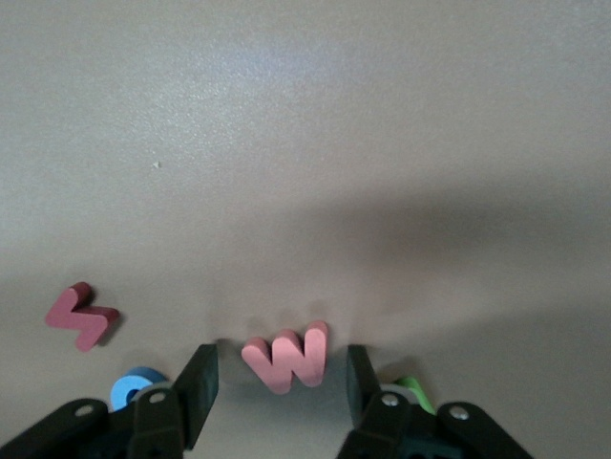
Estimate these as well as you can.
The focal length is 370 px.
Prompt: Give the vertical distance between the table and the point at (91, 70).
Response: 0.0 cm

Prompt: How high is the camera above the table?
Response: 14.1 cm

